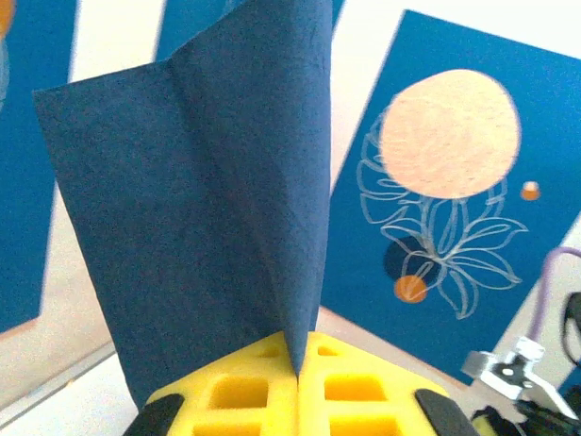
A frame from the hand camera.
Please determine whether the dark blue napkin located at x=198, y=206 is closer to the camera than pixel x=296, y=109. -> No
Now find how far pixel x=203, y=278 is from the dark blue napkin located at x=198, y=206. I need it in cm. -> Just about 2.2 cm.
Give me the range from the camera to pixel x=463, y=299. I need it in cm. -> It's about 72.2 cm away.
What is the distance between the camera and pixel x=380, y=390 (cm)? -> It's about 6.8 cm away.
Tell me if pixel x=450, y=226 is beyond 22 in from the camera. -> Yes
